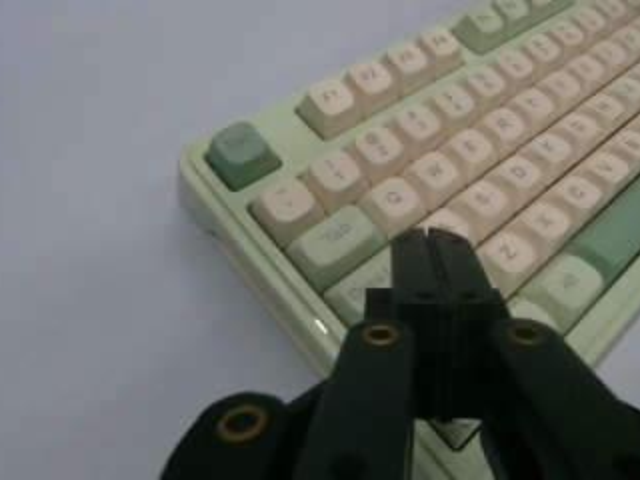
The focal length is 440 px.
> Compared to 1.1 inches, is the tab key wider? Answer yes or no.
No.
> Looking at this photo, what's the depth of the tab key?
About 5.2 inches.
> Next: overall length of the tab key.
About 1.0 inches.
